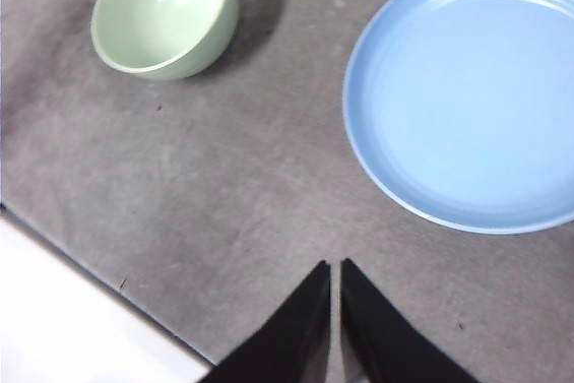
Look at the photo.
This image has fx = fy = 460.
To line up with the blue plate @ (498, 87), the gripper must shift right.
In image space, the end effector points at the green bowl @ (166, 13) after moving up.
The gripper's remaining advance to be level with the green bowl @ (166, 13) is thirty-five centimetres.
